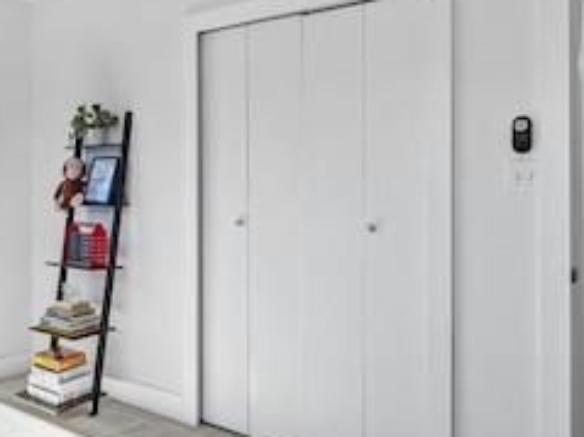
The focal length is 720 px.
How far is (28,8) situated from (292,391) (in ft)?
9.53

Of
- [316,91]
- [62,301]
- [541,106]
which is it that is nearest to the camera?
[541,106]

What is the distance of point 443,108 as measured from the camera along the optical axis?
9.82 feet

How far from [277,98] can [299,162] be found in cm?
33

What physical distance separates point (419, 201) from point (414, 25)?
73cm

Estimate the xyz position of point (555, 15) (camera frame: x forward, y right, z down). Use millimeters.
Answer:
(2763, 902, -723)

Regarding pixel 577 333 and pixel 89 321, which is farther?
pixel 89 321

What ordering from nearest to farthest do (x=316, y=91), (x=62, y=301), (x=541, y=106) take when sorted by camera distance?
(x=541, y=106) → (x=316, y=91) → (x=62, y=301)

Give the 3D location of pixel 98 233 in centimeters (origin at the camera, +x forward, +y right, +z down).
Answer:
(404, -112, 9)

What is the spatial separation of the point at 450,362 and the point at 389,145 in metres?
0.92

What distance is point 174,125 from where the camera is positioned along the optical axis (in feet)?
12.6

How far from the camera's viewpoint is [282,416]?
3598 millimetres

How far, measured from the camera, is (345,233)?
3340 mm

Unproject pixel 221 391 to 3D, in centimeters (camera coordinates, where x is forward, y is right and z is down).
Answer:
(380, -39, 91)

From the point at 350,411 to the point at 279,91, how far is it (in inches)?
59.4

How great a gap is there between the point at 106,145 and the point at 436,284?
6.84 feet

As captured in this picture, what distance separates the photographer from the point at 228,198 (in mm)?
3717

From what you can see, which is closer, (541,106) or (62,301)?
(541,106)

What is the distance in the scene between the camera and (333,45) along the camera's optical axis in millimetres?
3313

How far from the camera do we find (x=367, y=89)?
3243 millimetres

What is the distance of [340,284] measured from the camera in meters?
3.37

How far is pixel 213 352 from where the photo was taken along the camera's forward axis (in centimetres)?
382

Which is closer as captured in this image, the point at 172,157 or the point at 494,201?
the point at 494,201
